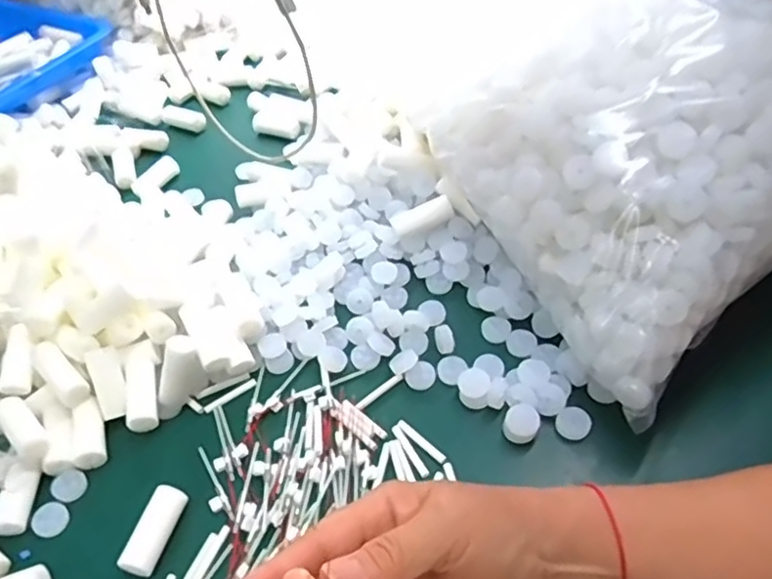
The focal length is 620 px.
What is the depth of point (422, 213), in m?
0.509
